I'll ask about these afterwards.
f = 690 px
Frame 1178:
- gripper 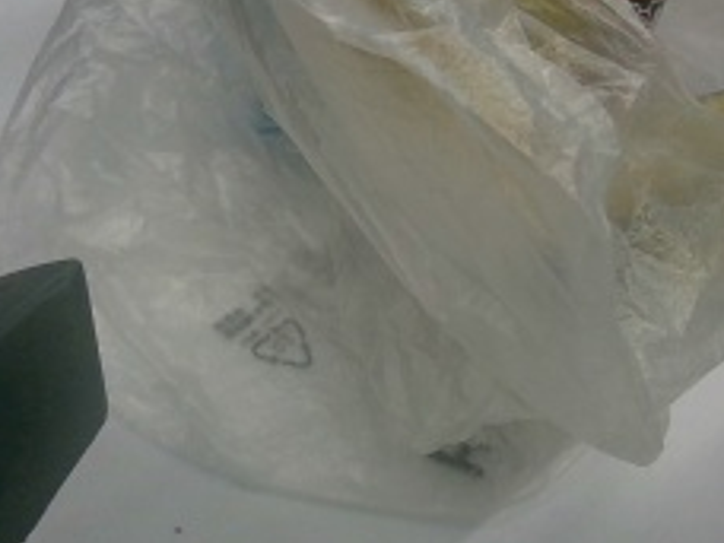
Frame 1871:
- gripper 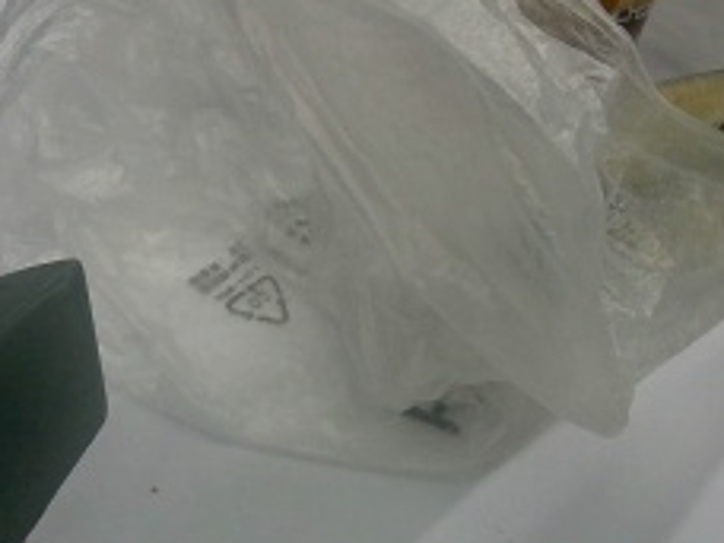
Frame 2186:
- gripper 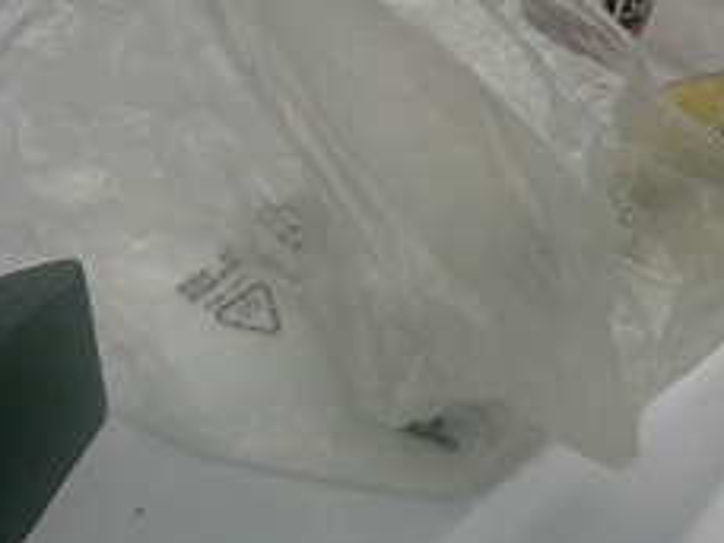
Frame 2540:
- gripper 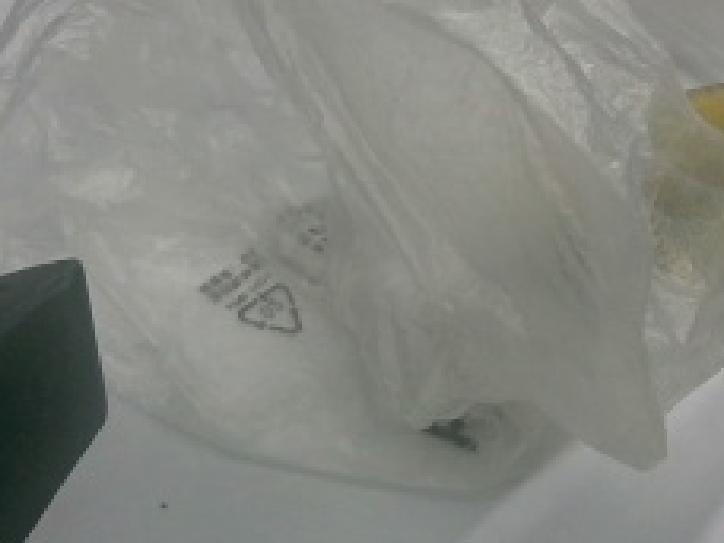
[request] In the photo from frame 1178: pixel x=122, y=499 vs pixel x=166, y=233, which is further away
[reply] pixel x=166, y=233
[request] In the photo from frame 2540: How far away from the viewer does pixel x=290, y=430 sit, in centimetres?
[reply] 16.2
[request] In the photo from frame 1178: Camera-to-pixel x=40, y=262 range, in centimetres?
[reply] 19.3
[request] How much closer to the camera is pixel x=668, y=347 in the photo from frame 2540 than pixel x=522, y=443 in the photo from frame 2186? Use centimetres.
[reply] 4.4
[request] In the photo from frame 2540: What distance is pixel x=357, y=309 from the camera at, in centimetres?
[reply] 17.2
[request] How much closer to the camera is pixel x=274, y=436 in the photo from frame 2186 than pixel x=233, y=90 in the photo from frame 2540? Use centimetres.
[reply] 4.6
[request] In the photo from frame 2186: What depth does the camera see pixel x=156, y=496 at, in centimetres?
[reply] 14.7
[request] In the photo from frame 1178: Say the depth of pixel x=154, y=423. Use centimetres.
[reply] 17.2
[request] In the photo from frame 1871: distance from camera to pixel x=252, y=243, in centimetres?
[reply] 20.1
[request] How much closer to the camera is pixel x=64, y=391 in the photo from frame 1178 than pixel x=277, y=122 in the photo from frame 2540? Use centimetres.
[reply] 12.5
